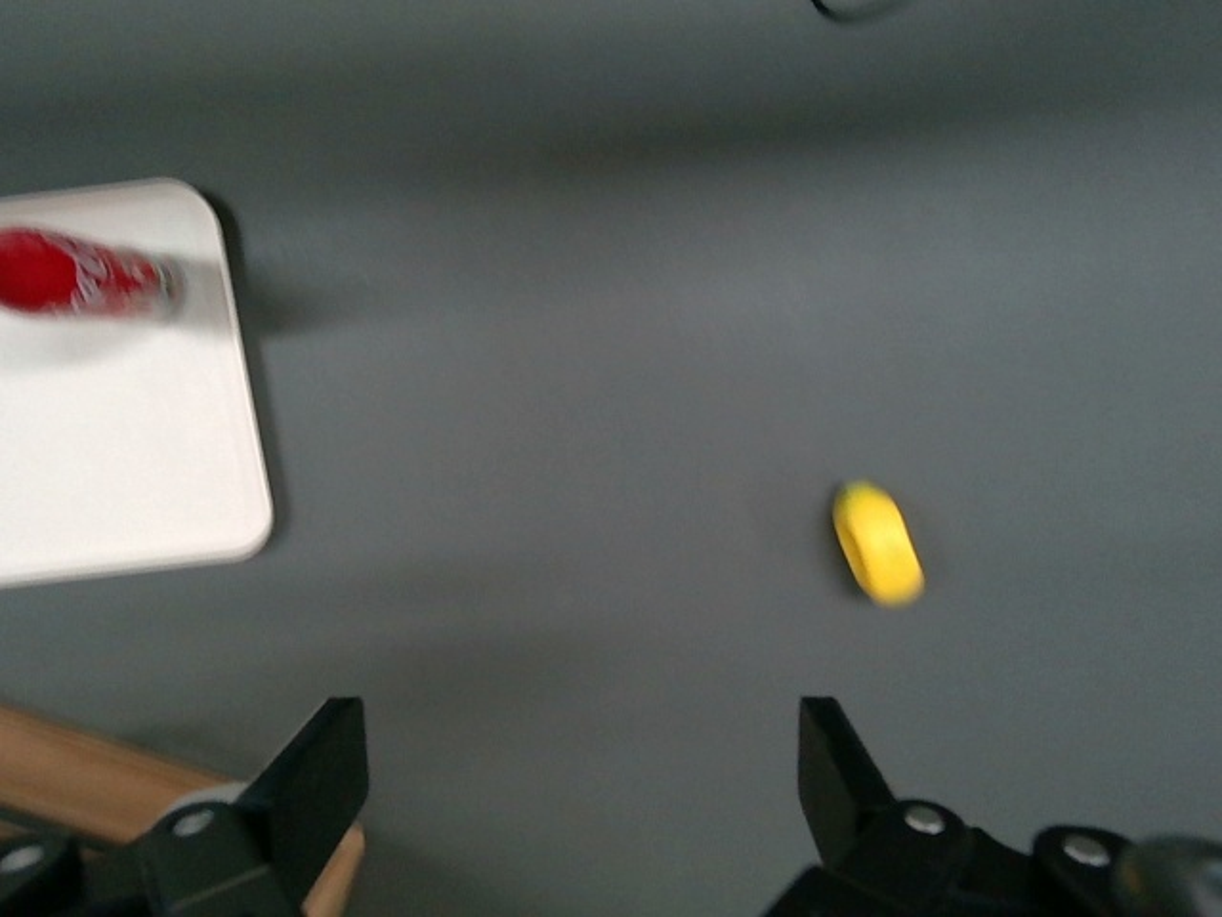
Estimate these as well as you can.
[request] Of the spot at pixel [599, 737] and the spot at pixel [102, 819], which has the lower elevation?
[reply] spot at pixel [599, 737]
